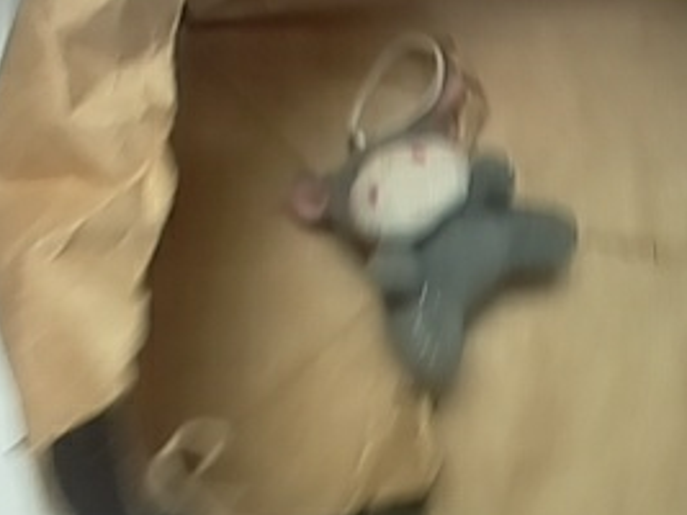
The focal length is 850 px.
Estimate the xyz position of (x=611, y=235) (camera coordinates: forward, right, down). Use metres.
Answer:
(0.253, 0.080, -0.007)

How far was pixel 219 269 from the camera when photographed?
263 millimetres

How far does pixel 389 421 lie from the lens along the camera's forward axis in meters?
0.237

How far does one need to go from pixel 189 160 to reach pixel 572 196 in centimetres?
11.7

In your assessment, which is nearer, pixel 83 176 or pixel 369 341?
pixel 83 176

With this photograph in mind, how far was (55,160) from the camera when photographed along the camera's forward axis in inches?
6.64

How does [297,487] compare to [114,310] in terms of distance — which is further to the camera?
[297,487]

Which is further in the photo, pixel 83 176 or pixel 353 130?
pixel 353 130

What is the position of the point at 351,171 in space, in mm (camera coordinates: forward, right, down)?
(229, 2, -23)

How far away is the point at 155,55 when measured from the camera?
171 mm

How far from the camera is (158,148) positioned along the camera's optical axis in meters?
0.168

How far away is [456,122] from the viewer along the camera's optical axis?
0.253 metres

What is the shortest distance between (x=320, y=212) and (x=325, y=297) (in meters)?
0.025

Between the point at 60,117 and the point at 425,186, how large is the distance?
8.8 cm

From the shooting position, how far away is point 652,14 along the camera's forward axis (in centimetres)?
25.9

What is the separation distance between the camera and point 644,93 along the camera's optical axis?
0.258m

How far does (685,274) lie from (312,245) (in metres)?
0.112

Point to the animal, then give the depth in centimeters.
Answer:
[430, 222], 21.5 centimeters
